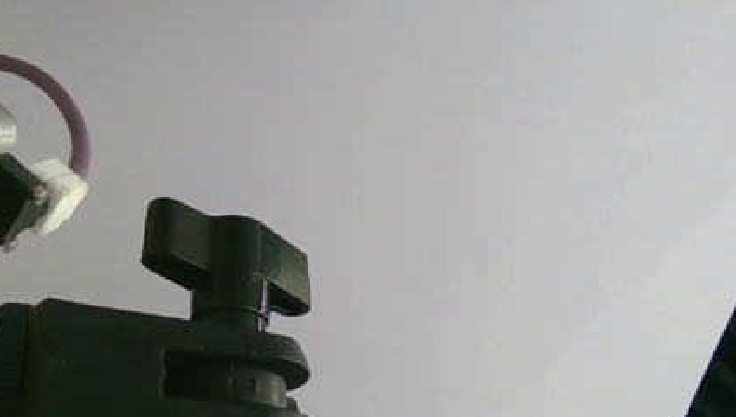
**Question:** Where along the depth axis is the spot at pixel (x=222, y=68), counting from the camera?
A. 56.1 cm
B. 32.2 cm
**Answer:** A.

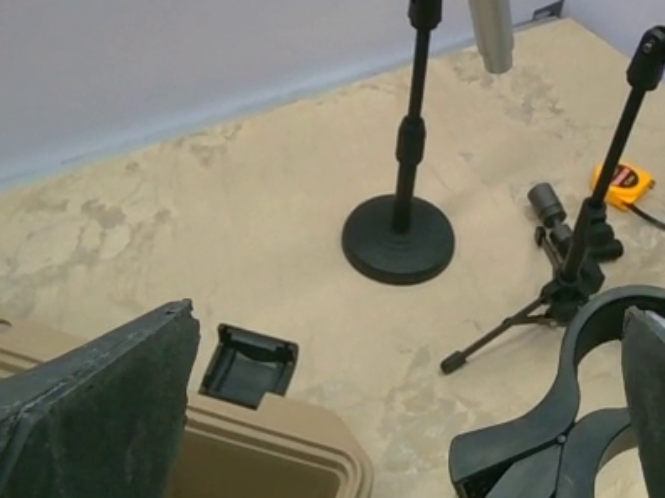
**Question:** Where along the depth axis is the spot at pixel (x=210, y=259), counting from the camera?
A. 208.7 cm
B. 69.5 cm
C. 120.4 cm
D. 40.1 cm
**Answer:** B.

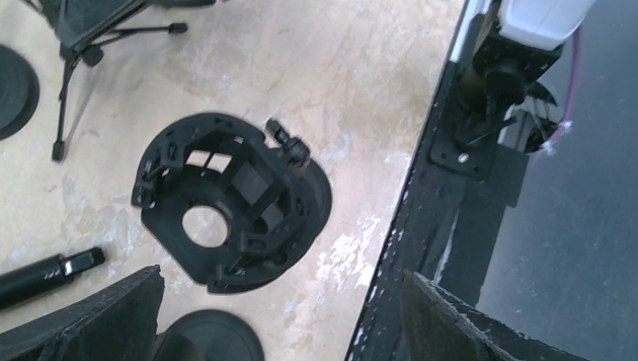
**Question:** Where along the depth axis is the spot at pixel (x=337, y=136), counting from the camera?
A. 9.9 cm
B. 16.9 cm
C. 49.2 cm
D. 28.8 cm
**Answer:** C.

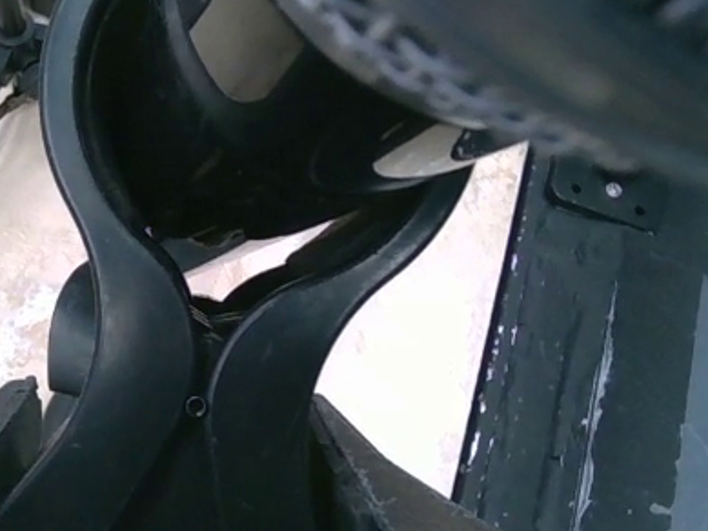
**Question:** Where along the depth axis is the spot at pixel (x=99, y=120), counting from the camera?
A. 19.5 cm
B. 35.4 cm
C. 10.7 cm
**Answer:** C.

